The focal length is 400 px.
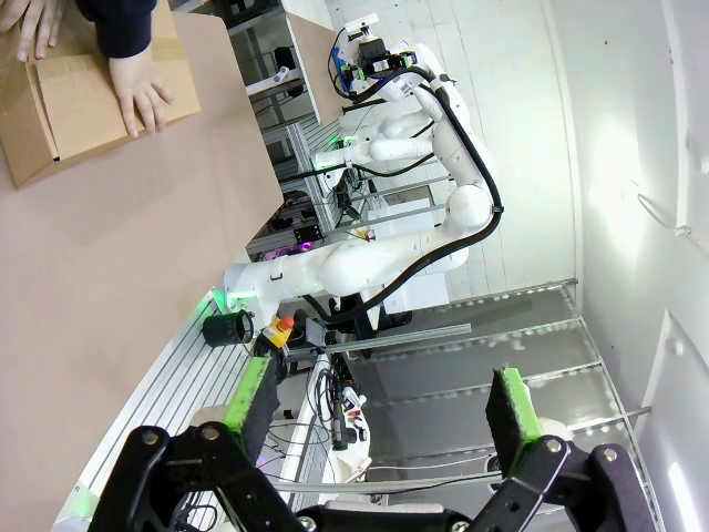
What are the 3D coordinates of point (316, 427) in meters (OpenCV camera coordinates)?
(-0.118, 0.472, 1.158)

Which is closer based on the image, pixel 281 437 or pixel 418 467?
pixel 281 437

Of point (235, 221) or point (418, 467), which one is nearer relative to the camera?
point (235, 221)

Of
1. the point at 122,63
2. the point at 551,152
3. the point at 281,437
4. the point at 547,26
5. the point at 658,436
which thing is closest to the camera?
the point at 122,63

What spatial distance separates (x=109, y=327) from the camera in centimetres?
50.1

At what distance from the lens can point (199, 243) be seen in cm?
76.0

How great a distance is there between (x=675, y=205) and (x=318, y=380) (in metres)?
2.017

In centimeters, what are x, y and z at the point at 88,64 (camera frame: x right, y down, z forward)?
(-34.2, -26.5, 38.4)

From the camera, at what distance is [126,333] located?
1.747 feet

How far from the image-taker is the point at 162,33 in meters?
0.530

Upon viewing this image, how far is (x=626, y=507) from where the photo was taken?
0.068 meters

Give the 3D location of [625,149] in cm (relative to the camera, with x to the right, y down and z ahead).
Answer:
(174.3, -79.3, 209.7)

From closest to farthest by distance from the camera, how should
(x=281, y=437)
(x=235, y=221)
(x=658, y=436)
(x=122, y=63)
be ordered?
1. (x=122, y=63)
2. (x=235, y=221)
3. (x=281, y=437)
4. (x=658, y=436)

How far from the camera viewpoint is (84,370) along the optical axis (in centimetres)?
44.1

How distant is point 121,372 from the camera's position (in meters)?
0.504

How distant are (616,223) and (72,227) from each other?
123.47 inches

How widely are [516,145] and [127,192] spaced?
10.731 feet

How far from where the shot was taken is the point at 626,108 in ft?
6.288

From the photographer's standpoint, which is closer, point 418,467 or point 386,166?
point 386,166

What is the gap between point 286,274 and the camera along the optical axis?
1004 millimetres

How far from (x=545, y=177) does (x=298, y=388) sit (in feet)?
9.777

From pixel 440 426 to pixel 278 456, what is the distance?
7.144 ft

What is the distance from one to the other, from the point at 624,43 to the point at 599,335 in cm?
256.3
